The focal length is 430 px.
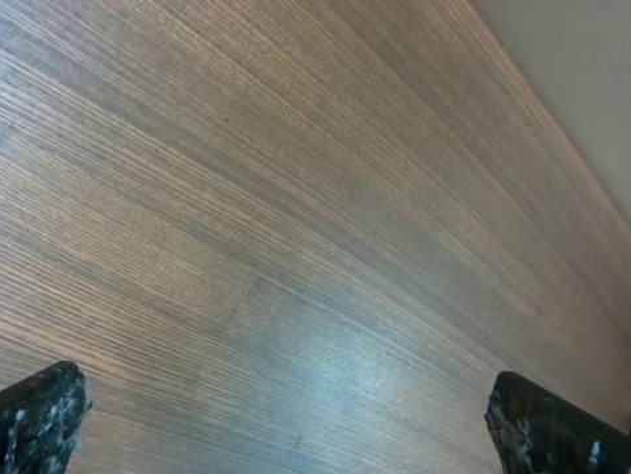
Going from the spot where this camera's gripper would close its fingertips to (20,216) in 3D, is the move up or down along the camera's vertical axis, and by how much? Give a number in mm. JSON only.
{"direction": "up", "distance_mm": 45}

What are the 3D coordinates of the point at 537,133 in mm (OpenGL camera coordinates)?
(215, 100, -424)

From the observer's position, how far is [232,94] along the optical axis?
269mm

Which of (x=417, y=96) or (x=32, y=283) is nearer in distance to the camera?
(x=32, y=283)

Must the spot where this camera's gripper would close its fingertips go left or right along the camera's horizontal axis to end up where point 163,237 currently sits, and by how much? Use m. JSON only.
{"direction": "left", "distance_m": 0.087}

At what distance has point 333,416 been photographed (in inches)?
13.38

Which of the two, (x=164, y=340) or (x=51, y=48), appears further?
(x=164, y=340)

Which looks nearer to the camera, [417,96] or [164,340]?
[164,340]

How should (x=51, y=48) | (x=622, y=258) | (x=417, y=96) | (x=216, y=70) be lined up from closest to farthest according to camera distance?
(x=51, y=48) < (x=216, y=70) < (x=417, y=96) < (x=622, y=258)

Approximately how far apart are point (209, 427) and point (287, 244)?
0.137 m

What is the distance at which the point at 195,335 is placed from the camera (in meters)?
0.275

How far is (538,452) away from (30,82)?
0.263m

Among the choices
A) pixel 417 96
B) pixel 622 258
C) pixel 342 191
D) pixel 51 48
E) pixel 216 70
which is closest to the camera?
pixel 51 48

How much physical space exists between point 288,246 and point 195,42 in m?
0.144

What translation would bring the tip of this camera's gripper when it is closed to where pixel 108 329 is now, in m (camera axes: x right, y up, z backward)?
(-0.118, -0.022, -0.153)

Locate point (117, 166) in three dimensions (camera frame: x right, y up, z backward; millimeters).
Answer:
(-114, 41, -240)

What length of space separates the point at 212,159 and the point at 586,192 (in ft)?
1.374

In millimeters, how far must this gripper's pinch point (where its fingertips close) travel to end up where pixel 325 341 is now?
237

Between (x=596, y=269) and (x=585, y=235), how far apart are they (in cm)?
5.0

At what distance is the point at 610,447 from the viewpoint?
0.065 meters

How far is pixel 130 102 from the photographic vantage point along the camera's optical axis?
0.240m

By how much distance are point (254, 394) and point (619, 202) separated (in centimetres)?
47.5

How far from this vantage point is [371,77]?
320 mm

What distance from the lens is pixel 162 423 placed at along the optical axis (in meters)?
0.270

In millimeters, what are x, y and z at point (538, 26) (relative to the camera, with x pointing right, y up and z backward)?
(182, 172, -356)

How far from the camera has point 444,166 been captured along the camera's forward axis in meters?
0.369

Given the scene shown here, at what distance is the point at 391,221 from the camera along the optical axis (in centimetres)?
34.6
